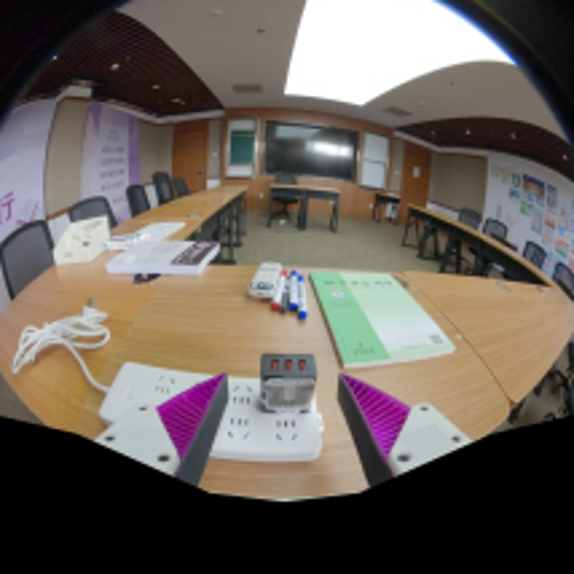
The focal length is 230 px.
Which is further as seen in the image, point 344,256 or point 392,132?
point 392,132

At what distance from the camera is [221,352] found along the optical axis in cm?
29.8

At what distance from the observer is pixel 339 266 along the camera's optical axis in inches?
101.83

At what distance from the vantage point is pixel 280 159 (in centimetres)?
495.0

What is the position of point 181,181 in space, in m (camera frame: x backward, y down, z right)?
(-2.916, -1.545, -1.535)

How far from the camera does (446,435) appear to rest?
64 millimetres

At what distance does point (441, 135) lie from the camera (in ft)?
12.227

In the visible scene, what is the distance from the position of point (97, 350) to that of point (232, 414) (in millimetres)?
246

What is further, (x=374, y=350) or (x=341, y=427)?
(x=374, y=350)

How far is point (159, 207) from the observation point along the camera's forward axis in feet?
4.602

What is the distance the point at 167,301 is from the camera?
1.299 ft

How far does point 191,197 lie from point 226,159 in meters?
3.700

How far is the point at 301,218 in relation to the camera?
3891mm

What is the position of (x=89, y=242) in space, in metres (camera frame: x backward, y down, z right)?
(-0.540, -0.145, -0.635)

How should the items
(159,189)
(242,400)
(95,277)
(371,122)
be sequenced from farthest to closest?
(371,122)
(159,189)
(95,277)
(242,400)

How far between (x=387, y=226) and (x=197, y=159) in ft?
16.213

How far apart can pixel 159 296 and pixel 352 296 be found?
376mm

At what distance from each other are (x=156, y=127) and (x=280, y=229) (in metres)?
4.093

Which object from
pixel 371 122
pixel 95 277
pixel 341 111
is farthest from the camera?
pixel 371 122

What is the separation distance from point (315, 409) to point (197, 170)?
6046mm

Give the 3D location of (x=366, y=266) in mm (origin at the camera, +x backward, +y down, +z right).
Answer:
(-2653, -238, 931)

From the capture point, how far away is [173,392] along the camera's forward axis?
19.7cm

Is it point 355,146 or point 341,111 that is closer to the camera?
point 341,111
